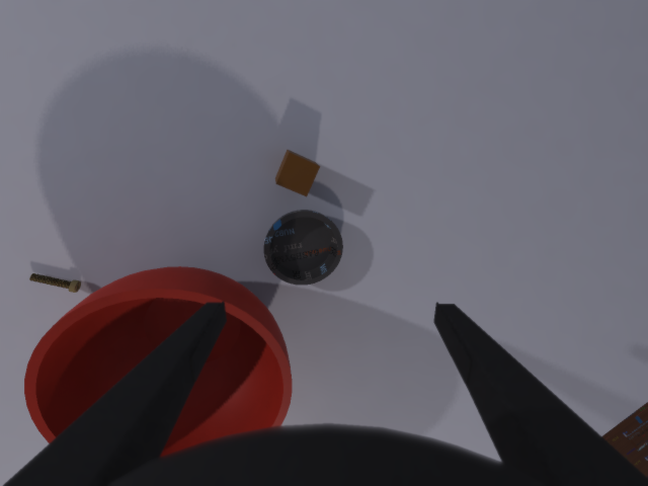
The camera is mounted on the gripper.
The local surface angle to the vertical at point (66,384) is 9 degrees.
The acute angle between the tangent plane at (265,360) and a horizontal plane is 62 degrees.
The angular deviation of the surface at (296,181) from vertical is 90 degrees.
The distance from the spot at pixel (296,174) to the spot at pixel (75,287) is 16 cm.
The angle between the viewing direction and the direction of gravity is 23 degrees.
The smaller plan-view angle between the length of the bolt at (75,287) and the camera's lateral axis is 21 degrees.
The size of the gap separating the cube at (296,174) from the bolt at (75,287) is 14 cm.
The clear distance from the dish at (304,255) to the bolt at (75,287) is 12 cm.
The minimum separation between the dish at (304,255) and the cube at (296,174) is 1 cm.
